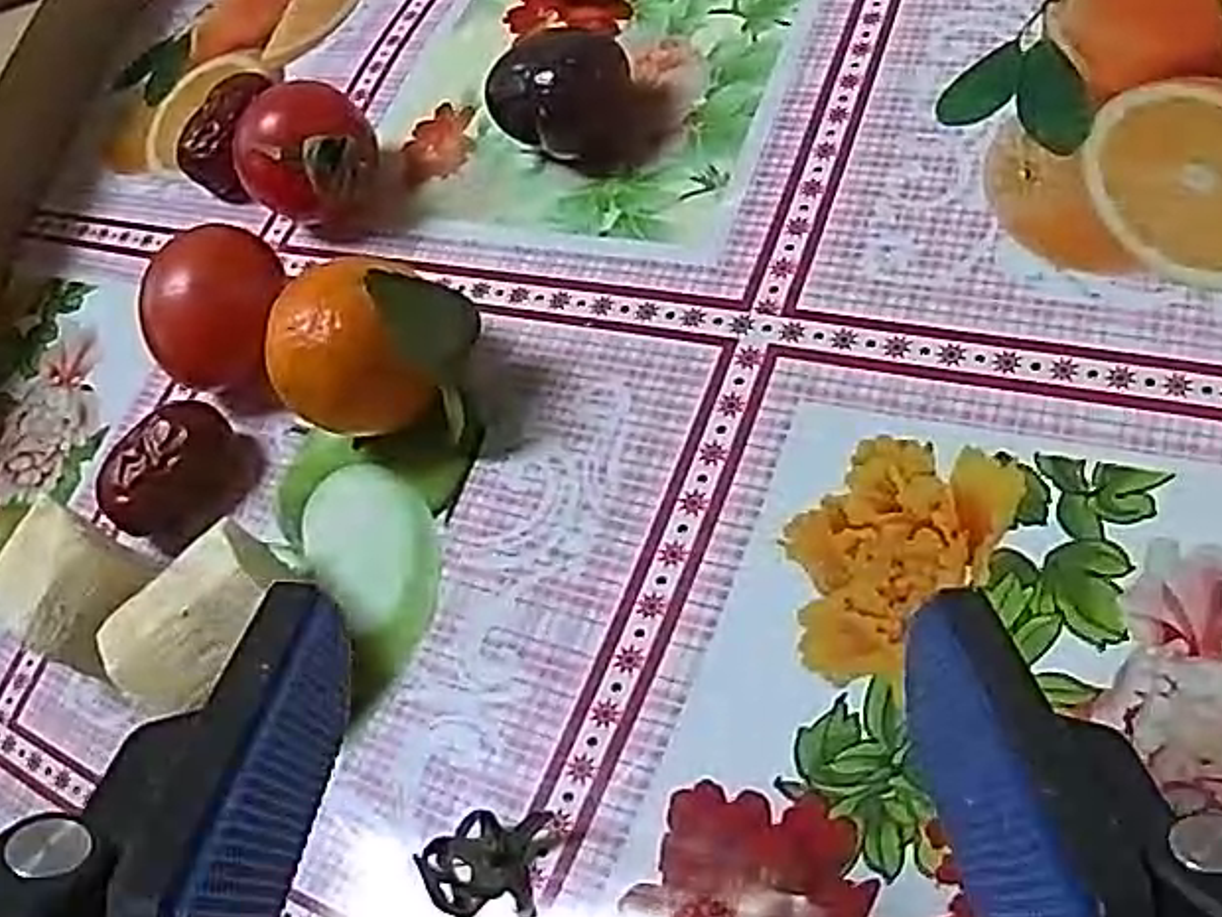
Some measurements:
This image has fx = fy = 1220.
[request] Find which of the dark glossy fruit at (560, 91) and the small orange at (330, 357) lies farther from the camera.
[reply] the dark glossy fruit
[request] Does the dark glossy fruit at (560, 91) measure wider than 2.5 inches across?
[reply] no
